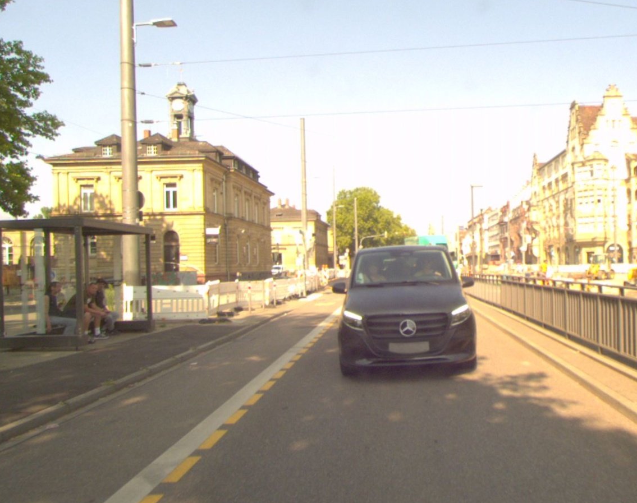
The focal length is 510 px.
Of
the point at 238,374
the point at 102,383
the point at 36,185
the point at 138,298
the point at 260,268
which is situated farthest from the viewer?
the point at 260,268

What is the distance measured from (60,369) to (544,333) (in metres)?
8.41

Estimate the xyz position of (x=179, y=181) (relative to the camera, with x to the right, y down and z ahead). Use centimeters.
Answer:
(-1048, -549, 4369)

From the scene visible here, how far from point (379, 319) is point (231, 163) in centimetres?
4501

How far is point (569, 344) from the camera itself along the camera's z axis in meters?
7.66

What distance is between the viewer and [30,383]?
322 inches

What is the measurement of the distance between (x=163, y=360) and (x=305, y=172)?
33.6 meters

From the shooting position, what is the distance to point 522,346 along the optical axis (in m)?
8.43

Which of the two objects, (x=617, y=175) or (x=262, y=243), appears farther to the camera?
(x=617, y=175)

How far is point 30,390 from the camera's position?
25.3ft

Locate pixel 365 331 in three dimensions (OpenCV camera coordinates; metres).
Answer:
(0.65, 1.02, 6.44)

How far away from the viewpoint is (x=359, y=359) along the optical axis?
21.1ft

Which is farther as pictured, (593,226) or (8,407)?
(593,226)

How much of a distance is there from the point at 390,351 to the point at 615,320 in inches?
112

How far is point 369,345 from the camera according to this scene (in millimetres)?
6485

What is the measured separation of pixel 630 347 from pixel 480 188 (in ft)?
51.6

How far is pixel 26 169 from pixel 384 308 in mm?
23398

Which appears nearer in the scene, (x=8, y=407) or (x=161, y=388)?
(x=8, y=407)

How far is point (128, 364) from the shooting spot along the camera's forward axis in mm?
9636

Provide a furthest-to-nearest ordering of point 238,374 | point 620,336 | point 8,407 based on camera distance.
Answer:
point 238,374, point 8,407, point 620,336

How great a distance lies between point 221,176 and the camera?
1849 inches

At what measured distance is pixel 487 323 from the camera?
39.7 ft

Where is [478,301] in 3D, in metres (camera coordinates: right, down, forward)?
(5.86, 1.81, 17.54)
